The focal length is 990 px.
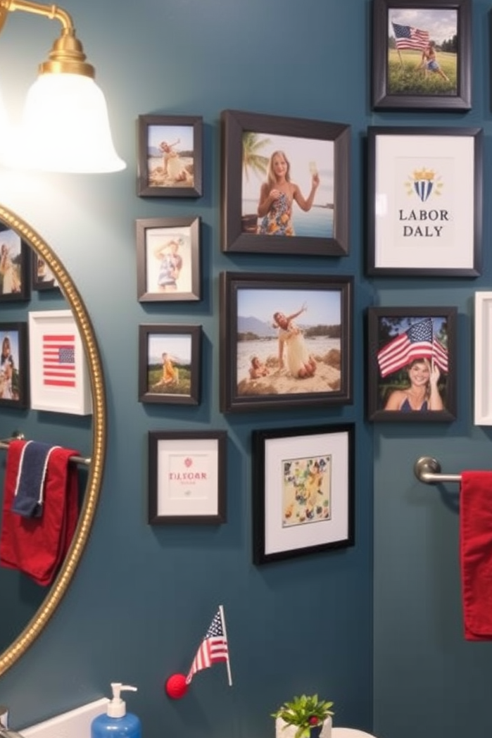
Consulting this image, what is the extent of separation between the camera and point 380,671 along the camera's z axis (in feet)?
6.73

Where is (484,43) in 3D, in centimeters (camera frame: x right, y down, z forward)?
(48, -66, 200)

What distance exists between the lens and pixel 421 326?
1.99m

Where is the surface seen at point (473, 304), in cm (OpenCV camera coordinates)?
(47, -13, 201)

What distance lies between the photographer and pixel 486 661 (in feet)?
6.63

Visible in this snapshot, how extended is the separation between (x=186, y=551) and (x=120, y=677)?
0.81ft

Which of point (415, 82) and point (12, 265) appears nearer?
point (12, 265)

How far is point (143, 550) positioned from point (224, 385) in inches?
12.9

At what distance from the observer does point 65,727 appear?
160cm

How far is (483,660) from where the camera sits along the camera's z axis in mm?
2021

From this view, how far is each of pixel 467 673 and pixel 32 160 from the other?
52.5 inches

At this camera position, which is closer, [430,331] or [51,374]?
[51,374]

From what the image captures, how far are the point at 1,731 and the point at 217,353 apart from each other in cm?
74

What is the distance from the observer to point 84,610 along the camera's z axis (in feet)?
5.44

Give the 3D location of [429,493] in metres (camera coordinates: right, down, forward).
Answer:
(0.38, 0.26, 2.02)

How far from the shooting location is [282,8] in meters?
1.88

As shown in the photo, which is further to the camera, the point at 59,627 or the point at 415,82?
the point at 415,82

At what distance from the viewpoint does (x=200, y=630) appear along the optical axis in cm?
181

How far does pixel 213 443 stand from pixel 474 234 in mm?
684

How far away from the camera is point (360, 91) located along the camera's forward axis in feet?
6.48

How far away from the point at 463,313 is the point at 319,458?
423 mm
